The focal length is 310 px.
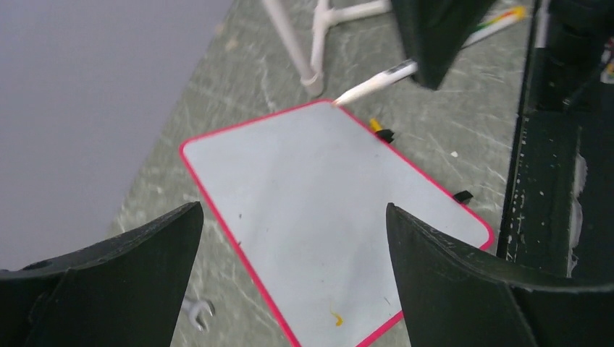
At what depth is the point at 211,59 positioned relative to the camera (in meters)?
0.786

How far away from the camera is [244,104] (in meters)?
0.676

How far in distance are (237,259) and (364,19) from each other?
54.3 cm

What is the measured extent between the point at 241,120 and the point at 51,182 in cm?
36.4

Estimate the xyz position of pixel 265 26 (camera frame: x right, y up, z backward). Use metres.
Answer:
(-0.101, 0.368, -0.767)

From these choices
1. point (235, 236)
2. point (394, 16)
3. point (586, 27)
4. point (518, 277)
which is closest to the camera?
point (518, 277)

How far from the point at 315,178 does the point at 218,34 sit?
0.604 meters

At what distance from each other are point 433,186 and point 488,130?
135 millimetres

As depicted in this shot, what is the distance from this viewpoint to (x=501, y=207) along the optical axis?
0.417 m

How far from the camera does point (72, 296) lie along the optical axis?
0.067 meters

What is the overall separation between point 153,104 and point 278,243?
54.3 cm

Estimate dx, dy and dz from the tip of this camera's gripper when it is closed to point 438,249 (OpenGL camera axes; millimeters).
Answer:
(45, -4, 59)

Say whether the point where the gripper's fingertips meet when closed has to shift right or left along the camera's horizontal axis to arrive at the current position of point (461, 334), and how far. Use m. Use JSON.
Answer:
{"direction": "right", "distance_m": 0.044}

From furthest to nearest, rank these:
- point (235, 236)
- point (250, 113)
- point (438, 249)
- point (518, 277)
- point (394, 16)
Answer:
1. point (250, 113)
2. point (235, 236)
3. point (394, 16)
4. point (438, 249)
5. point (518, 277)

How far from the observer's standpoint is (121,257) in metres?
0.085

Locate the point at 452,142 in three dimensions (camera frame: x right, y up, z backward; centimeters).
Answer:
(22.5, 5.2, -47.9)

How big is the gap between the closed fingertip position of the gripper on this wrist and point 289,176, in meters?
0.271

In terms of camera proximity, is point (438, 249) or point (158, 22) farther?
point (158, 22)

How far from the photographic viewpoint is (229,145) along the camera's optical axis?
44.9cm

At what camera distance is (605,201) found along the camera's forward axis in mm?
374

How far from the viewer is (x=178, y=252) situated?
12.2 centimetres

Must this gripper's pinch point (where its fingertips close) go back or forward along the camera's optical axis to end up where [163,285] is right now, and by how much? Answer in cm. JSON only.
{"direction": "back", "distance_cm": 4.0}

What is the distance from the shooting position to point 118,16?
0.612 m

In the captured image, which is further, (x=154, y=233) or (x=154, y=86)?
(x=154, y=86)

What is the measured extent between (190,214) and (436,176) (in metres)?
0.412

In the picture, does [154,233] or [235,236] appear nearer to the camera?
[154,233]

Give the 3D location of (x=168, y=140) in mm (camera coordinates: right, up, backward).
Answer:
(-316, 80, -713)
